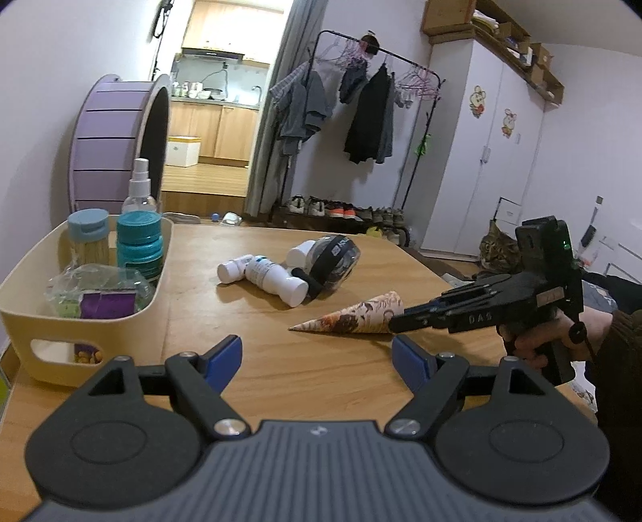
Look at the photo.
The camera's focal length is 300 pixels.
Give a pixel on the clothes rack, and its distance along the optical axis in meters.

361,109, 1.73 m

Where in the image do you see the spray bottle, and how far from the camera (in meters)?

139,189, 0.25 m

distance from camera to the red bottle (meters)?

not in frame

What depth does the camera see the blue-lidded jar at pixel 88,237 at (meters)?

0.23

Depth estimate for the point at 366,216, please. Answer in meters.

2.23

How far away does the paper cone sit from the point where this was shot (meters)?

0.30

